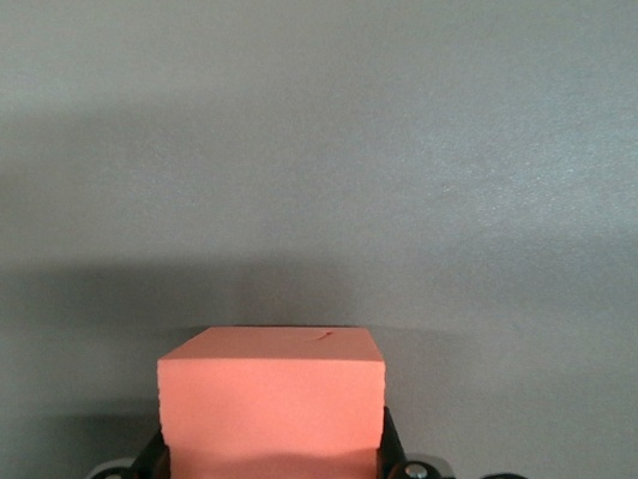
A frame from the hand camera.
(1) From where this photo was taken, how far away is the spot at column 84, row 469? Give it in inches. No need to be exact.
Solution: 8
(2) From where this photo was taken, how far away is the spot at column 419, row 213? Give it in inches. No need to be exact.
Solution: 8
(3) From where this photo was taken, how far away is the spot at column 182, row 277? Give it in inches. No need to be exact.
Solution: 8
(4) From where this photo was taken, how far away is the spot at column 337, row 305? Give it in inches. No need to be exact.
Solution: 8
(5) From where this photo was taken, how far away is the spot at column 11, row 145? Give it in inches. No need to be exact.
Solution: 8
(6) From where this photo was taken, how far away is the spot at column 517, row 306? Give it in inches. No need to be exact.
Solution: 7
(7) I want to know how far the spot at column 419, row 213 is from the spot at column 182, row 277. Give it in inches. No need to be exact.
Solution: 4
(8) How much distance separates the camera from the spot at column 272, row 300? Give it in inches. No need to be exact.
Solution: 8
